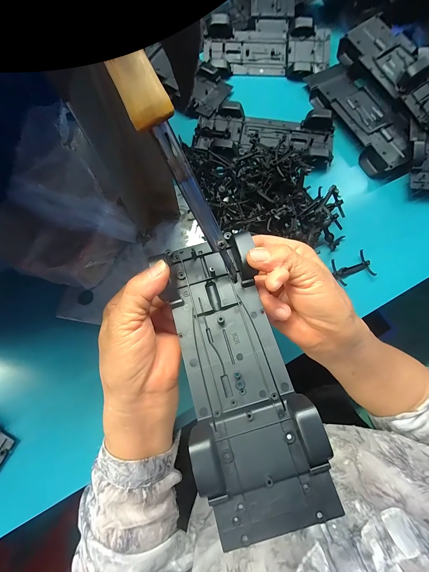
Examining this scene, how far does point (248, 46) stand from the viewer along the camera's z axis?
15.59 inches

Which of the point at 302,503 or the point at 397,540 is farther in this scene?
the point at 397,540

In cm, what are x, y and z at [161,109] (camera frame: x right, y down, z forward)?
(-2.7, -8.8, 12.4)

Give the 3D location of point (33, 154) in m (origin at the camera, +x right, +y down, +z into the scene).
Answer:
(-0.190, -0.138, 0.264)

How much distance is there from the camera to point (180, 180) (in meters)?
0.150

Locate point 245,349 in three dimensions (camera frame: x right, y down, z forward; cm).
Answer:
(2.2, 4.6, 18.2)

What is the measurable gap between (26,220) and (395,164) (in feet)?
1.477

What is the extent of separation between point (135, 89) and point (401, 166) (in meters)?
0.355

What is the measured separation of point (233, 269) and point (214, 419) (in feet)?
0.345

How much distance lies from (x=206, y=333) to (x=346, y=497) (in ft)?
0.596

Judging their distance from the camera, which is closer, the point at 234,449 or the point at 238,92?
the point at 234,449

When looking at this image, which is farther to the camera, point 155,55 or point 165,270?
point 155,55

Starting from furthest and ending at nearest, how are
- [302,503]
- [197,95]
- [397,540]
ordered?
[197,95] > [397,540] > [302,503]

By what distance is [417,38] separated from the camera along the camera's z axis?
39.9 centimetres

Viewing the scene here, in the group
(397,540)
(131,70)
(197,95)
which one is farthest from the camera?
(197,95)

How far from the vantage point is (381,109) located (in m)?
0.353

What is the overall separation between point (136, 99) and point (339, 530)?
0.326m

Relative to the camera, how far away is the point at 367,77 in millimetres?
365

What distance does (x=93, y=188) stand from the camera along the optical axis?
261 millimetres

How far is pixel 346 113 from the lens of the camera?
0.351 meters

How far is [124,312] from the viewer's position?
17.1 cm

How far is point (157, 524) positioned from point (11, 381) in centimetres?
24.1

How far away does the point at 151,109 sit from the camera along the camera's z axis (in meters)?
0.124
